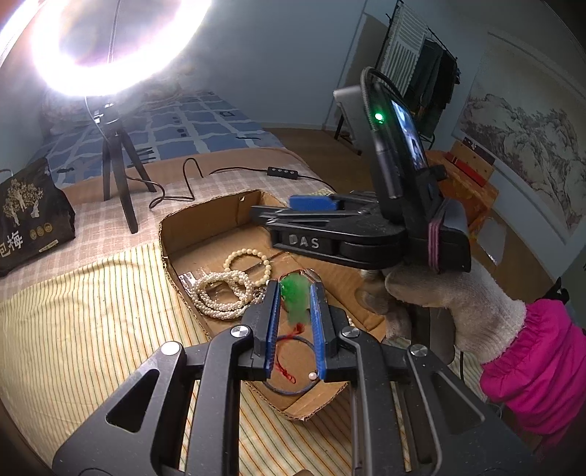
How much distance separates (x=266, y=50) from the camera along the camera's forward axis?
4.097 feet

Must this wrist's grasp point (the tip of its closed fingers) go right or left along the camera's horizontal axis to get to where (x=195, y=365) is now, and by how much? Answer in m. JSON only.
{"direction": "left", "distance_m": 0.034}

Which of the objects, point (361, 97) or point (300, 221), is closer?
point (361, 97)

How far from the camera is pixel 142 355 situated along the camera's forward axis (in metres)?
0.175

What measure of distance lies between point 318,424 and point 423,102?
7.995 feet

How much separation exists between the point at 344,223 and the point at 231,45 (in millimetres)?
1640

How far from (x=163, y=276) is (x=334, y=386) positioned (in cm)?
23.7

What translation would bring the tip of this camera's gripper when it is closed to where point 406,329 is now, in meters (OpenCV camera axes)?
(0.087, 0.041, 0.015)

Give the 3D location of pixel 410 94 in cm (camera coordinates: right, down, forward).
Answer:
(115.5, -135.0, 171.3)

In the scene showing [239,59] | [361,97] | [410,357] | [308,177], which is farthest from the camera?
[239,59]

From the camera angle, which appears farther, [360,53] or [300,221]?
[360,53]

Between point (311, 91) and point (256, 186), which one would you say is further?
point (311, 91)

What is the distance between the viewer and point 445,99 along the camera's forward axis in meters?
1.629

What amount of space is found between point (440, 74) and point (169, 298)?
2516 millimetres

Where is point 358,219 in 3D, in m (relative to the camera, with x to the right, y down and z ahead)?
(0.039, -0.007, 0.130)

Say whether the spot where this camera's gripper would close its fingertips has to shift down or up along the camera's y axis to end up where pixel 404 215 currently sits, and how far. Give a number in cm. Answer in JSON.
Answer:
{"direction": "up", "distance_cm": 4.3}

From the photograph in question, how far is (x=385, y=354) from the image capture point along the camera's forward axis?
0.070 meters

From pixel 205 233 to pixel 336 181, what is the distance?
110.0cm

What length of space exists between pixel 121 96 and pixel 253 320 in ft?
3.626

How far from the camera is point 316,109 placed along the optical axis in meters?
1.868

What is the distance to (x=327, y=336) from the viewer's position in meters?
0.077

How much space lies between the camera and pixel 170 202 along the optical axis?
36.0 cm

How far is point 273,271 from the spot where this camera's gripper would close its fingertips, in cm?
17.4

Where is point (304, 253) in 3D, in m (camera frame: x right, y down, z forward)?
(0.006, 0.013, 0.132)

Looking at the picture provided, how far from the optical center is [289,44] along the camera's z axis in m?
1.282

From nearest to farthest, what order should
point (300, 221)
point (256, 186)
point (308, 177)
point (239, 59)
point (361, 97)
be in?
point (361, 97)
point (300, 221)
point (256, 186)
point (308, 177)
point (239, 59)

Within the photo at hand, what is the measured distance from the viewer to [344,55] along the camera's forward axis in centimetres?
154.3
